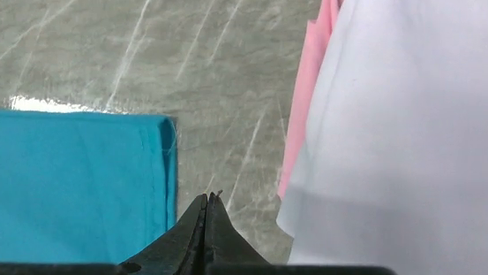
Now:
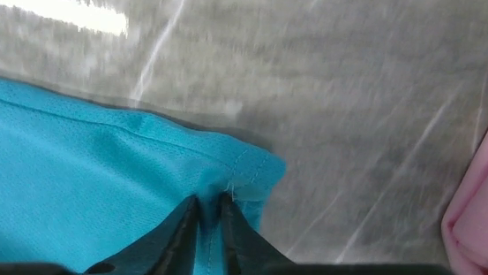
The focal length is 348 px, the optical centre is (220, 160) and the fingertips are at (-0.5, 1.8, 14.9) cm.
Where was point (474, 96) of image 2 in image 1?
[275, 112]
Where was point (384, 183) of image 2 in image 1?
[238, 168]
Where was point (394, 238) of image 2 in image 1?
[255, 204]
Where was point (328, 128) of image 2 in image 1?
[197, 138]
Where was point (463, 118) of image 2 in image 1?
[273, 125]
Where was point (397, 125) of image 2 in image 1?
[236, 132]
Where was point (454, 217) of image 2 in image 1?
[284, 188]
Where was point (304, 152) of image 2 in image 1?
[187, 153]
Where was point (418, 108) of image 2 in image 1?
[245, 122]
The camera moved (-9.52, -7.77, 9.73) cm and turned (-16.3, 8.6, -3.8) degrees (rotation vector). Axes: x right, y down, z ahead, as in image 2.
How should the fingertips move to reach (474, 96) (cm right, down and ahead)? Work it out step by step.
Match in image 1: (275, 112)
Lens distortion: small
With the camera's turn undone = (275, 112) rotated by (16.3, -8.6, 3.8) degrees = (231, 8)
Disparity in x = 231 - 474 = -243 px
Pixels from centre = 231 - 220 = 11 px
Depth = (focal length × move right - pixels from centre × move ahead) / disparity = (348 × (-9.52) - 11 × 9.73) / (-243) = (-3312.96 - 107.03) / (-243) = -3419.99 / (-243) = 14.1 cm
Right of the camera = (x - centre x) × depth / focal length = (474 - 220) × 14.1 / 348 = 10.3 cm
Down from the camera = (y - centre y) × depth / focal length = (96 - 160) × 14.1 / 348 = -2.6 cm
Offset = (right, down, depth) - fingertips = (10.3, -2.6, 14.1) - (-0.5, 1.8, 14.9) = (10.8, -4.4, -0.8) cm
Between the fingers? no
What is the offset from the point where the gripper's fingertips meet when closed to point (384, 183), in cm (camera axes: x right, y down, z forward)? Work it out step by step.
Match in image 1: (238, 168)
Lens distortion: small
With the camera's turn undone = (238, 168) rotated by (16.3, -8.6, 3.8) degrees = (188, 66)
Disparity in x = 188 - 384 = -196 px
Pixels from centre = 188 - 220 = -32 px
Depth = (focal length × move right - pixels from centre × move ahead) / disparity = (348 × (-9.52) - (-32) × 9.73) / (-196) = (-3312.96 - (-311.36)) / (-196) = -3001.6 / (-196) = 15.3 cm
Right of the camera = (x - centre x) × depth / focal length = (384 - 220) × 15.3 / 348 = 7.2 cm
Down from the camera = (y - centre y) × depth / focal length = (183 - 160) × 15.3 / 348 = 1.0 cm
Offset = (right, down, depth) - fingertips = (7.2, 1.0, 15.3) - (-0.5, 1.8, 14.9) = (7.7, -0.8, 0.4) cm
Between the fingers? no
